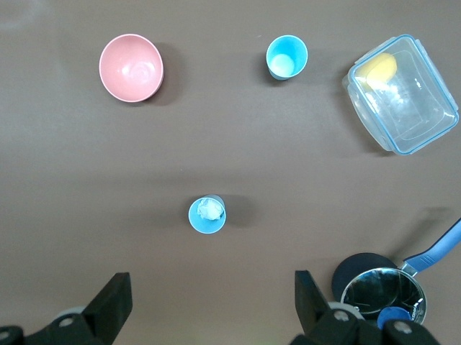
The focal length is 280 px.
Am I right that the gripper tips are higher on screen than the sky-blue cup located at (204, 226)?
No.
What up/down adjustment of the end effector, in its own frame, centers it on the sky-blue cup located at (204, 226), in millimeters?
Move the gripper 104 millimeters down.
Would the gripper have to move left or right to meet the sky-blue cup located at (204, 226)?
For the sky-blue cup located at (204, 226), it's left.
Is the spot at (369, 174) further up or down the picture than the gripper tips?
In the picture, the spot at (369, 174) appears further up.
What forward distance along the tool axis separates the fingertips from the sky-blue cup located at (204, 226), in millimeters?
The sky-blue cup located at (204, 226): 431 millimeters.
